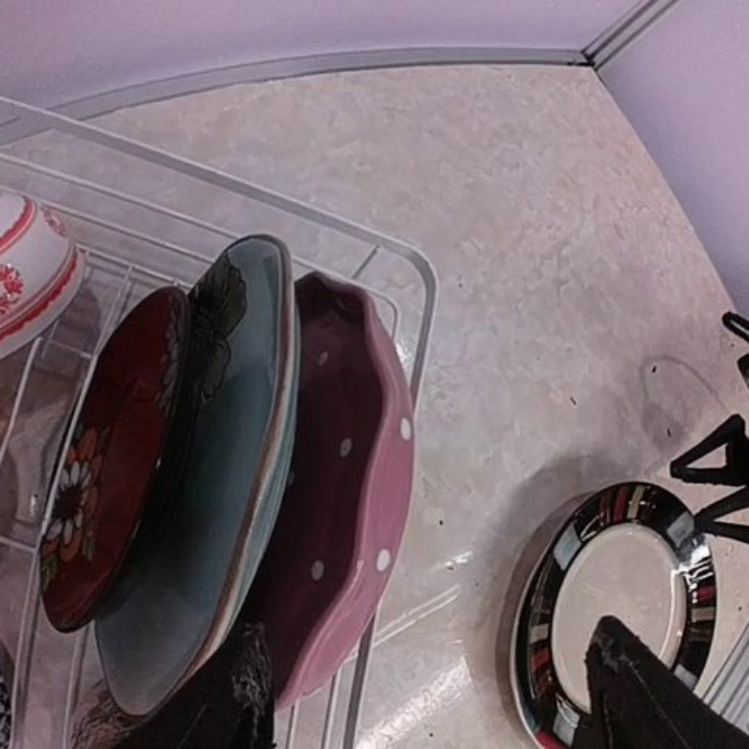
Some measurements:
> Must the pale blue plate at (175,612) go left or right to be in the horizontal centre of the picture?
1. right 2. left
1
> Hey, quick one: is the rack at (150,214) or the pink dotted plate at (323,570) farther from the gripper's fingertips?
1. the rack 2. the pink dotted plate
1
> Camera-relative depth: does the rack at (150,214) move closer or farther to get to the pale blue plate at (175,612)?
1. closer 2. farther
1
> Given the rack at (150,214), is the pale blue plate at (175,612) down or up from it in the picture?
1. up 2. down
2
